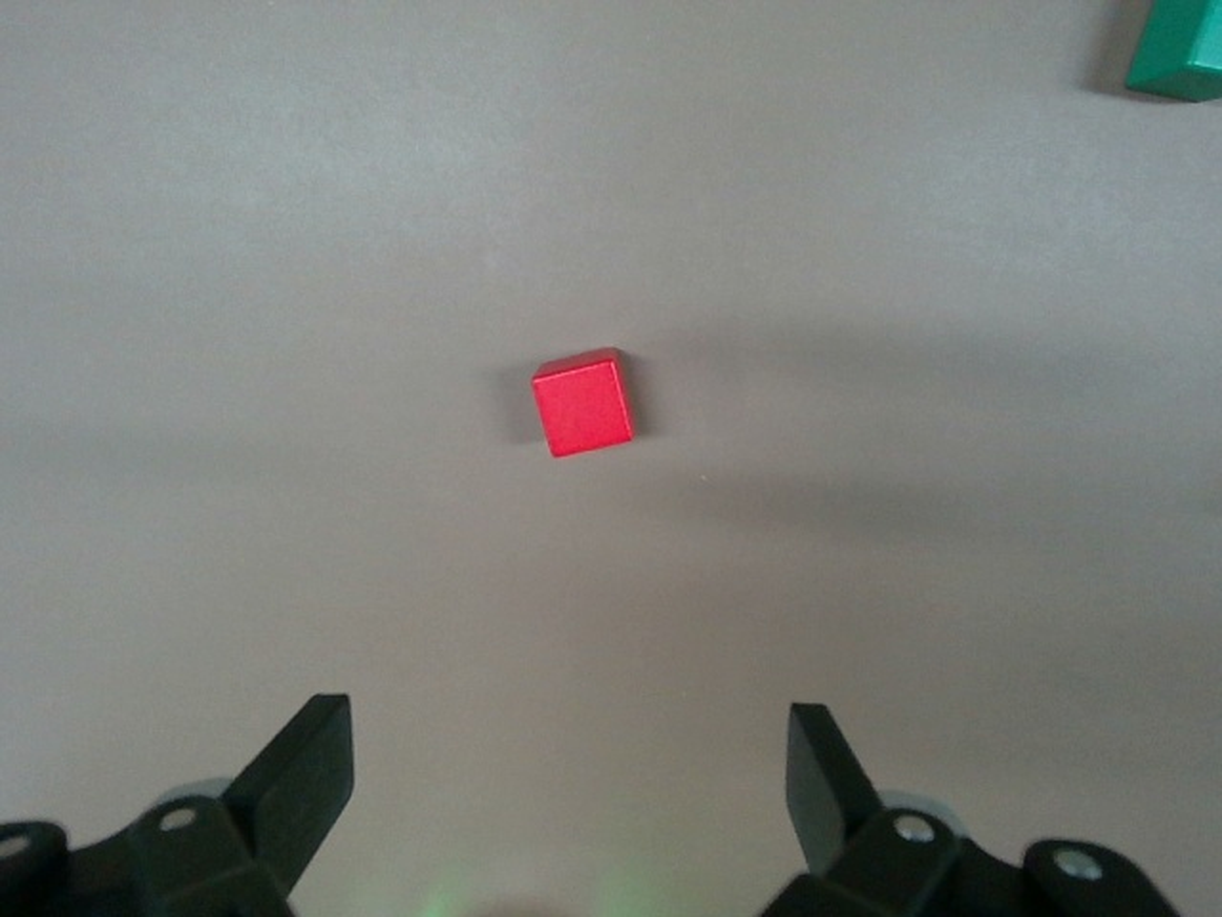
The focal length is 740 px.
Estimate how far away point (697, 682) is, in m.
0.534
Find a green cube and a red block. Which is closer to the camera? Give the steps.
Green cube: at (1177, 62), depth ≈ 38.4 cm
Red block: at (579, 390), depth ≈ 42.3 cm
Compare the depths: 38.4 < 42.3
Answer: green cube
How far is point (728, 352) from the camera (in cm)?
46.5
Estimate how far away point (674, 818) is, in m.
0.570
